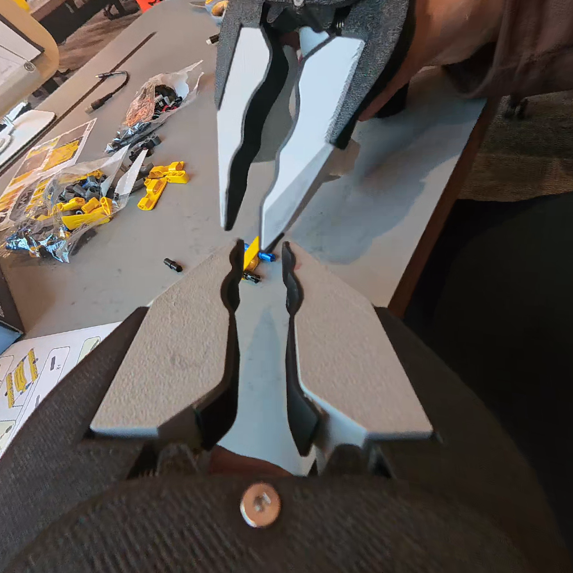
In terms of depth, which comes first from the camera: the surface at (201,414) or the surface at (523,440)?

The surface at (201,414)

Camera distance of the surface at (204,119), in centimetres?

Roughly 32.6 centimetres

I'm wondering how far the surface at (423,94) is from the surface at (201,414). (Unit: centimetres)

Roughly 25.5 centimetres

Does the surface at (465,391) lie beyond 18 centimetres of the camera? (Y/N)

N

